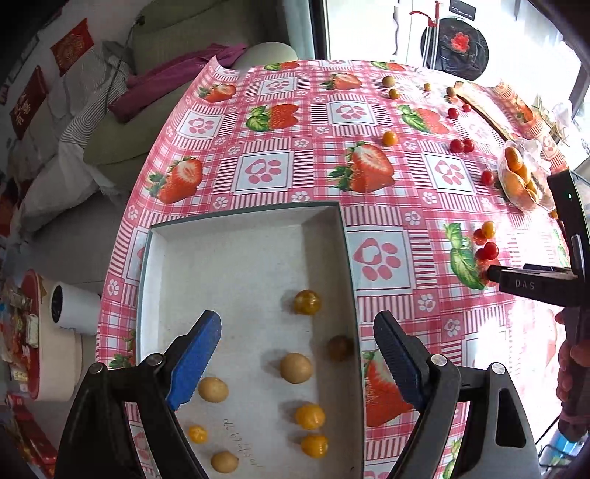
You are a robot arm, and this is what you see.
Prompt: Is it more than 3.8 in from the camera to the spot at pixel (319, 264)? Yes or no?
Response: yes

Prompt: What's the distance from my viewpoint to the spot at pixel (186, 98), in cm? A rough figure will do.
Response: 30 cm

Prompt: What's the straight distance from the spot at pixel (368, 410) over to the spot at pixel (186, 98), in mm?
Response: 516 mm

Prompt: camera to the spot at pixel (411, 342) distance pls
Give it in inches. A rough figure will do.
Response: 3 in

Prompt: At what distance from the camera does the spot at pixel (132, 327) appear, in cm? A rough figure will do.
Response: 20 cm

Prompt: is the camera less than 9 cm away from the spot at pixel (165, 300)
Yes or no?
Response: no

